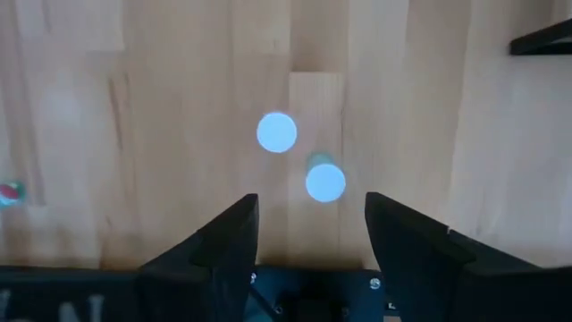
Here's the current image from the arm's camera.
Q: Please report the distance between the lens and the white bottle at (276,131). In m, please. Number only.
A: 0.19
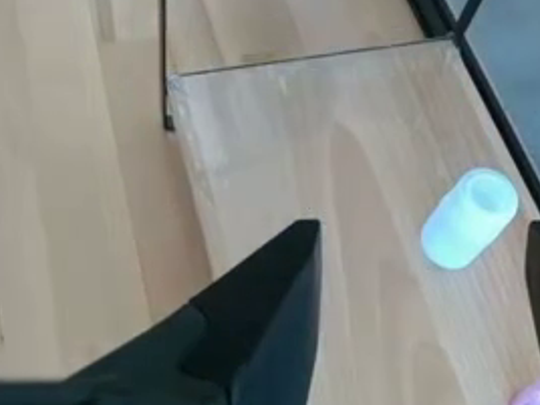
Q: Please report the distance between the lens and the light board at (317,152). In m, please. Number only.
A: 0.38
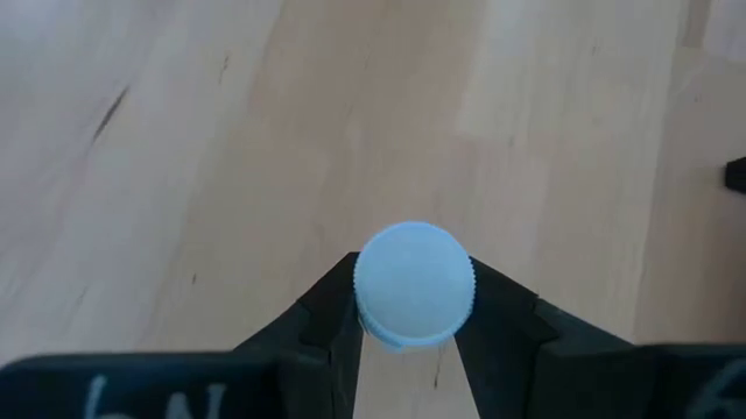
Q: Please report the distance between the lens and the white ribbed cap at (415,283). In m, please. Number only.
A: 0.08
